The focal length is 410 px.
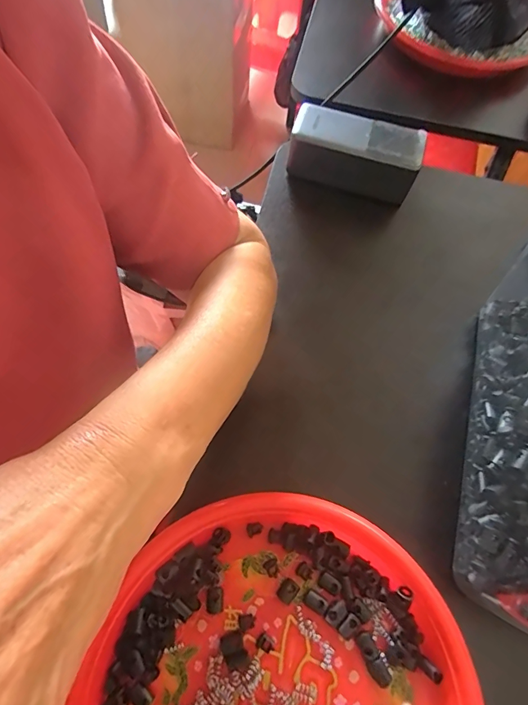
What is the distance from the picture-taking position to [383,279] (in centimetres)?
41.0

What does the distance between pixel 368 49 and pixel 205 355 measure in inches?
46.99

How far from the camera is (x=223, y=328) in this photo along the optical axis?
0.228 metres

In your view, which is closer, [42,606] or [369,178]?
[42,606]

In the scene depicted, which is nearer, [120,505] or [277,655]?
[120,505]

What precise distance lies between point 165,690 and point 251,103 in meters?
1.791

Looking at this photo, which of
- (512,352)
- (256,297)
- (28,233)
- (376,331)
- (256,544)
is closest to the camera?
(28,233)

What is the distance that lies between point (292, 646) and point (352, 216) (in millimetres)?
388

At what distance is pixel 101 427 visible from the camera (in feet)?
0.517

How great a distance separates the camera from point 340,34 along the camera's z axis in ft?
3.633

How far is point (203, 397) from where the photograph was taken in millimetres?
196

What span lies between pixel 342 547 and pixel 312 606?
43mm

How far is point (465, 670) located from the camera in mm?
253

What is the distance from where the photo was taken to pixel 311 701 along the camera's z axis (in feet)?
0.834

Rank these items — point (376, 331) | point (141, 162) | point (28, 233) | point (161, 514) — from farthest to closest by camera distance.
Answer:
point (376, 331) → point (141, 162) → point (28, 233) → point (161, 514)

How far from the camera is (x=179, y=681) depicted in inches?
10.07

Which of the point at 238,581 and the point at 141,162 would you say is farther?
the point at 238,581

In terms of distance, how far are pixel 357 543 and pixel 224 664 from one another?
114 millimetres

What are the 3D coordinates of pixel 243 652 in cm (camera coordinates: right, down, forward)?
(-1.3, 19.3, 26.1)

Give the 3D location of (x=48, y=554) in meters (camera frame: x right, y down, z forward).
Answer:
(-0.065, 0.061, 0.122)

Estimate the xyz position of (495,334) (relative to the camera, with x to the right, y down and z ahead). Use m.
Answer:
(0.202, -0.016, 0.358)

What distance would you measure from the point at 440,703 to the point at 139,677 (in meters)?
0.187

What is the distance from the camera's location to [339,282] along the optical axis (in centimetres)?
40.3
